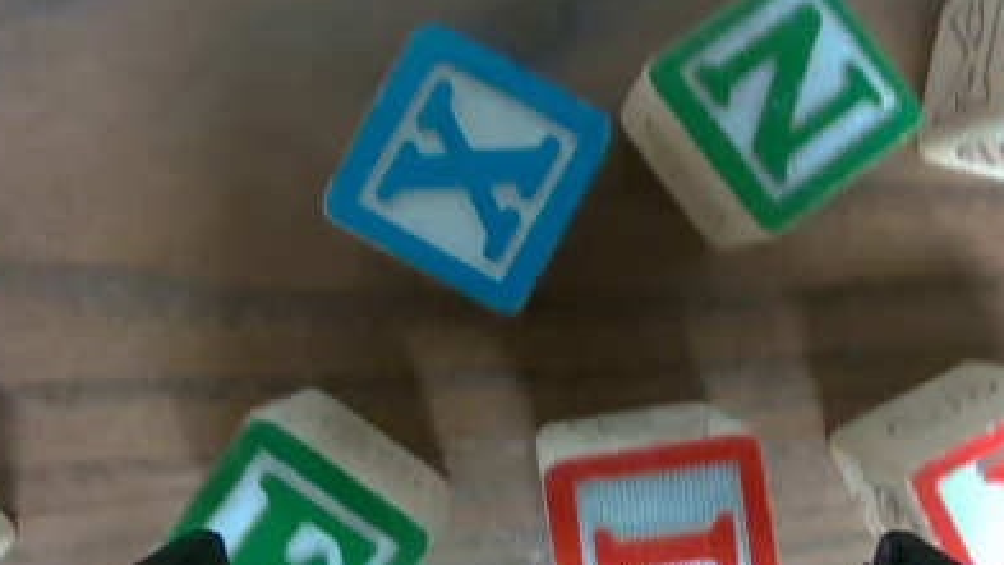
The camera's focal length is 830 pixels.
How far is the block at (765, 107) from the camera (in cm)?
11.6
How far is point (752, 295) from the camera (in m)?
0.144
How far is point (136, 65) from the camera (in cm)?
14.2
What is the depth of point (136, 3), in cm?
14.2
